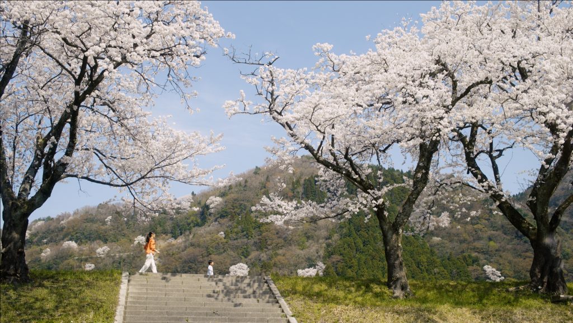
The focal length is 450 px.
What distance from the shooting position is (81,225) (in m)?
75.6

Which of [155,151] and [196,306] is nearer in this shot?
[196,306]

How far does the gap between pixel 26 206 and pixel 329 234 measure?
54.6 meters

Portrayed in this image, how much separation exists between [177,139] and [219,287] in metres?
5.46

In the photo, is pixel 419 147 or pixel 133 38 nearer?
pixel 133 38

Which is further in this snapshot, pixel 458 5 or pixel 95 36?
pixel 458 5

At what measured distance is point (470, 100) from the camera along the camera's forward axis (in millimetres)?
16266

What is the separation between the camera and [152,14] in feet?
39.5

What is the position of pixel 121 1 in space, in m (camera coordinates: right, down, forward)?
(-4.19, -4.05, 11.46)

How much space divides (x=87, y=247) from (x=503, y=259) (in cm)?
5594

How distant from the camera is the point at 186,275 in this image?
46.2ft

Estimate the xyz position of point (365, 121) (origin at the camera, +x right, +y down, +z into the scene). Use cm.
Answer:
(267, -133, 1523)

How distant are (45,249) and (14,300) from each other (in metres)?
64.4

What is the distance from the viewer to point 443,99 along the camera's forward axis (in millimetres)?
14703

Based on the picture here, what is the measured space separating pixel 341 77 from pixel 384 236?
242 inches

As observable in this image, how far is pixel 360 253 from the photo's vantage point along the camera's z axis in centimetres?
5625

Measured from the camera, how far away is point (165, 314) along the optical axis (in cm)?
1179

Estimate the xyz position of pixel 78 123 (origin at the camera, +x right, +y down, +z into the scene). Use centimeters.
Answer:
(-703, -129, 1521)

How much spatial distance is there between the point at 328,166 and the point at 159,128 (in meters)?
6.35

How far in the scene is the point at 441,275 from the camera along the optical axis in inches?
1893

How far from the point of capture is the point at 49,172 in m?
13.9
